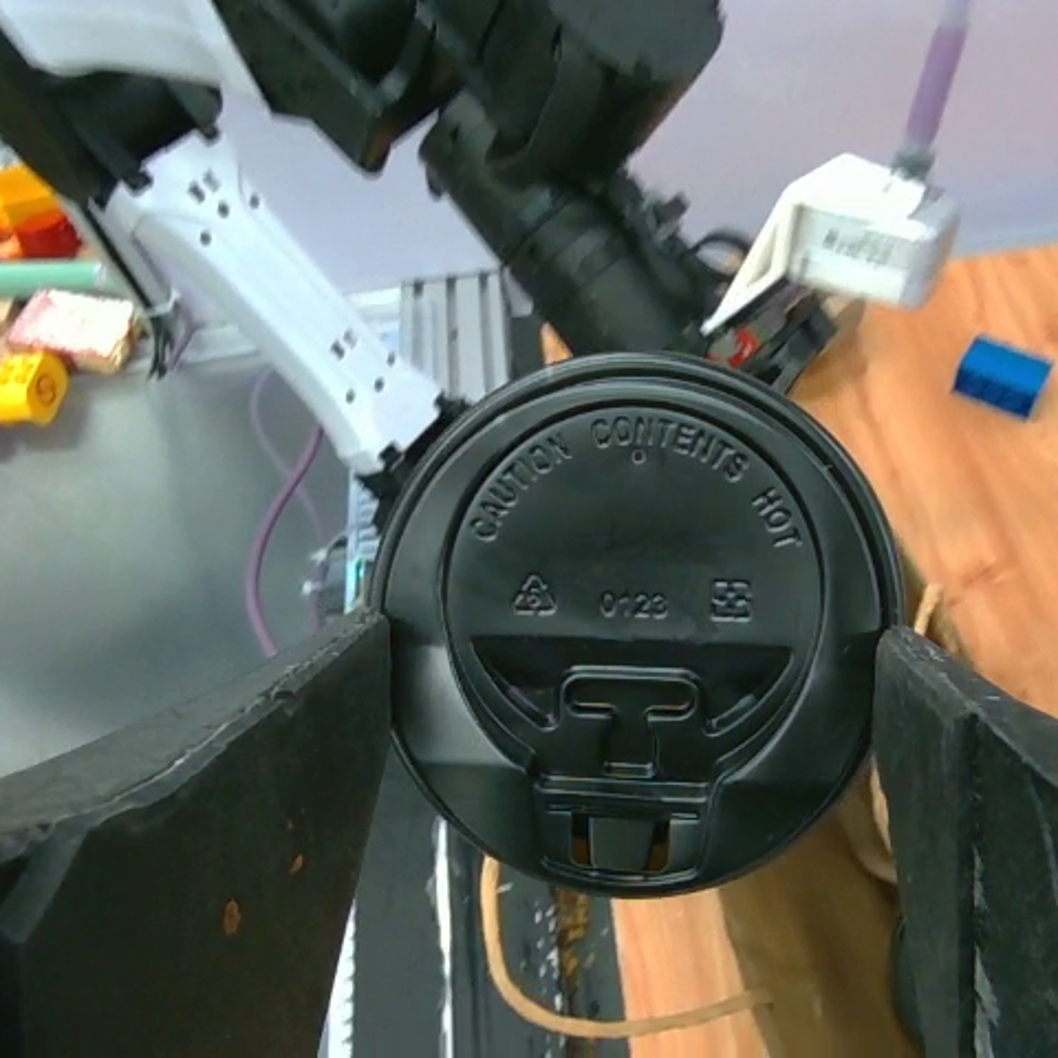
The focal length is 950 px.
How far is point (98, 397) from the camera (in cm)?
80.4
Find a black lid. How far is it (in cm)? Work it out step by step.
Location: (635, 571)
Edges: (563, 881), (699, 361)
Size in pixels = sqrt((699 - 563)^2 + (881 - 361)^2) = 537 px
Physical size ≈ 8.1 cm
Depth = focal length * physical size / size in pixels = 950 * 8.1 / 537 = 14.3 cm
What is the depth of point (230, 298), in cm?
50.7
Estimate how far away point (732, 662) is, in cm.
14.4
